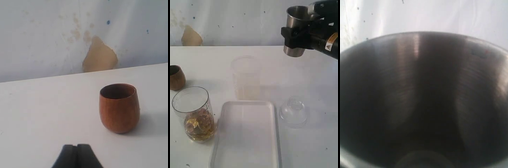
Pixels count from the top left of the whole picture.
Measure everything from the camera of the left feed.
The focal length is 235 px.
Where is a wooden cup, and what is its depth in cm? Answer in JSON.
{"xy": [119, 107], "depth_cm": 40.1}
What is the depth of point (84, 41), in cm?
73.8
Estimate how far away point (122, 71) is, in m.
0.720
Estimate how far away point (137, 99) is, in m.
0.420
